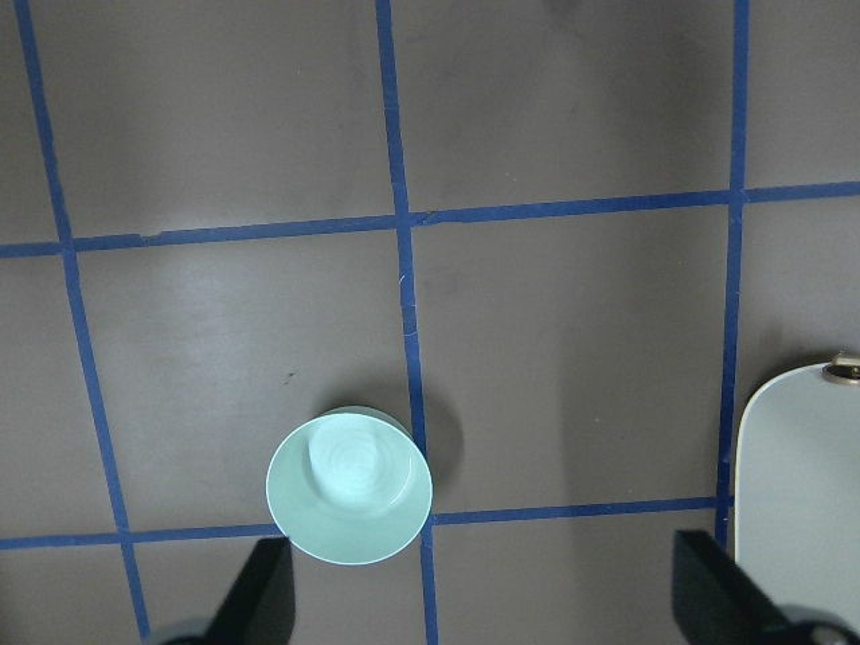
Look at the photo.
Looking at this frame, should the TCP go left to align with the mint-green bowl at (x=351, y=485)? Return a boolean.
=> true
How much reach is still needed along the approach axis to get level with the mint-green bowl at (x=351, y=485)?
=> 320 millimeters
